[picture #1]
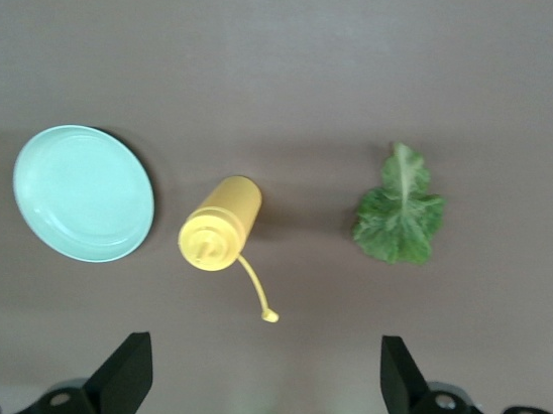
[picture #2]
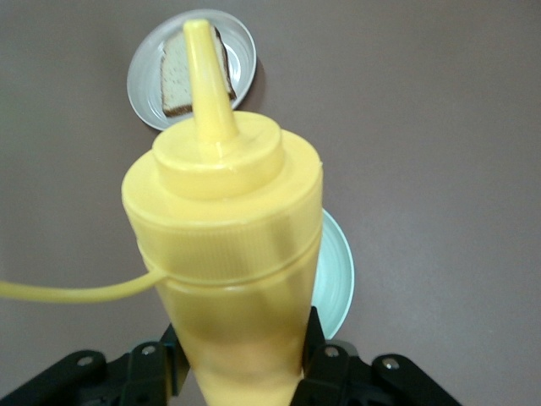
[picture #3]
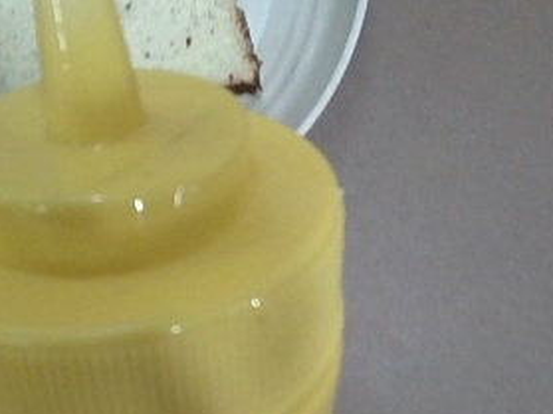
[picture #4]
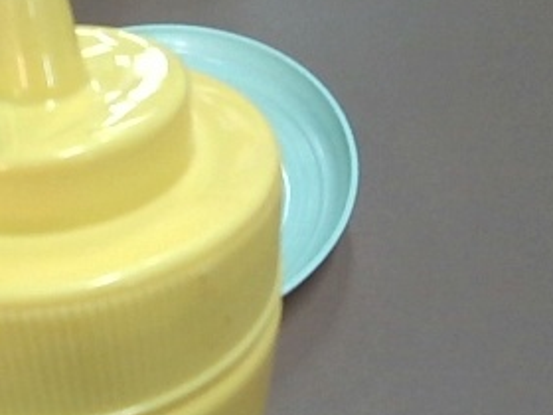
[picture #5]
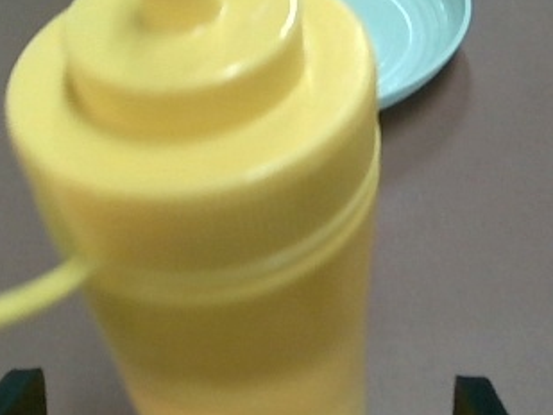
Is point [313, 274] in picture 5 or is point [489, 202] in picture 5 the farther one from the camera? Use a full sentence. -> Between point [313, 274] in picture 5 and point [489, 202] in picture 5, the object deeper in the scene is point [489, 202] in picture 5.
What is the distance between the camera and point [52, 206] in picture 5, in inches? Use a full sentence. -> As far as I can tell, point [52, 206] in picture 5 is 4.1 inches from the camera.
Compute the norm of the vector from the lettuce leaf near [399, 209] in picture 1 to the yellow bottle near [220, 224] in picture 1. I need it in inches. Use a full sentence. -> From the lettuce leaf near [399, 209] in picture 1 to the yellow bottle near [220, 224] in picture 1 it is 9.8 inches.
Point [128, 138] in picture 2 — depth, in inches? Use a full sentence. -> As far as I can tell, point [128, 138] in picture 2 is 19.3 inches from the camera.
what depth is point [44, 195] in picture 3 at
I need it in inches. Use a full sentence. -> The z-distance from the camera to point [44, 195] in picture 3 is 2.9 inches.
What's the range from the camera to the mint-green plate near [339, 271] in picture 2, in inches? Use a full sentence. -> Looking through the camera, the mint-green plate near [339, 271] in picture 2 is about 14.3 inches away.
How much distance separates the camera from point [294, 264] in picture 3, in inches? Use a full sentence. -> The z-distance from the camera to point [294, 264] in picture 3 is 3.2 inches.
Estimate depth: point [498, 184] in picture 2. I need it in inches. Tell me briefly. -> Point [498, 184] in picture 2 sits 14.3 inches from the camera.
